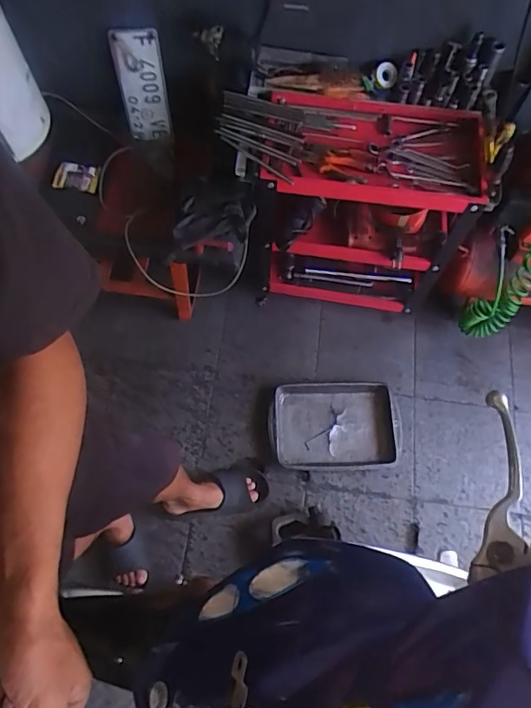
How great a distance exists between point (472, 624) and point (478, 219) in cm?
109.9

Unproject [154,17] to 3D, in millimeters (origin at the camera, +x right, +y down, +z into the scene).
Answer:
(-242, -731, 1060)

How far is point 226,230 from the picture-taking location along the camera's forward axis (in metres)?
1.112

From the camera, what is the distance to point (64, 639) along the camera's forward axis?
387mm

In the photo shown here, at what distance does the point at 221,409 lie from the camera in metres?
1.403

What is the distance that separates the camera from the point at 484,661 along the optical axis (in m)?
0.331

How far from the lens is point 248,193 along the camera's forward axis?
1.212 metres

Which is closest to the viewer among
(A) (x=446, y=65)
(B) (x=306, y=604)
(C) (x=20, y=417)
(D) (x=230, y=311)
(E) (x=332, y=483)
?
(C) (x=20, y=417)

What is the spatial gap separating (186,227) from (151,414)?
54.1 cm

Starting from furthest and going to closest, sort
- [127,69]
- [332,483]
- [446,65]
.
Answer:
1. [332,483]
2. [127,69]
3. [446,65]

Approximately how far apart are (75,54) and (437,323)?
3.925 feet

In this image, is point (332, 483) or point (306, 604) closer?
point (306, 604)

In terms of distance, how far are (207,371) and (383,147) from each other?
29.70 inches

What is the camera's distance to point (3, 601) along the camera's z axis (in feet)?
1.241

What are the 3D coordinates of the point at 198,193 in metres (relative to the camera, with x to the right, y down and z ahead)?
(-0.154, -0.366, 1.117)

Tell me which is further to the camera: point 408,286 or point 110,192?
point 408,286

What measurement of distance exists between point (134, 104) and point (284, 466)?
101.9 cm

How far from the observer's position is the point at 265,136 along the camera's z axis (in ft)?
3.500

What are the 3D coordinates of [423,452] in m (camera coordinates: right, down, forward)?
(0.445, 0.277, 1.370)

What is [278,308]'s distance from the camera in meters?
1.538

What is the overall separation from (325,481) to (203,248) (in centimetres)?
69.6

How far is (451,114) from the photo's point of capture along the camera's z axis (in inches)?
43.81

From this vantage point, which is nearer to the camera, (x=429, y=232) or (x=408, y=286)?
(x=429, y=232)
